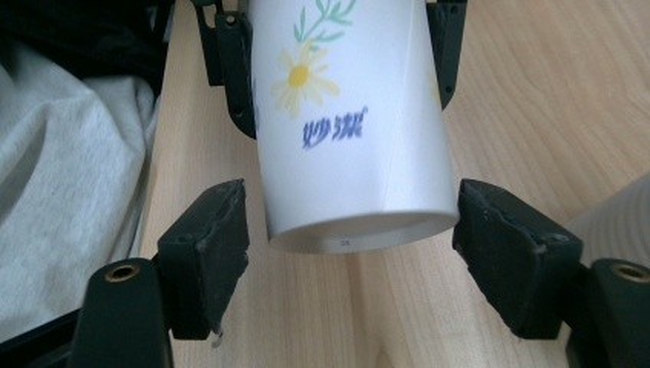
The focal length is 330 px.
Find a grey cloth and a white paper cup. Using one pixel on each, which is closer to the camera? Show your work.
Grey cloth: pixel (77, 124), depth: about 20.8 cm
White paper cup: pixel (359, 195), depth: about 7.9 cm
Compare the depths: 7.9 < 20.8
Answer: white paper cup
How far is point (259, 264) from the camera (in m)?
0.179
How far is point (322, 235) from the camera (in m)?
0.095
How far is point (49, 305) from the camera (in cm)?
14.9
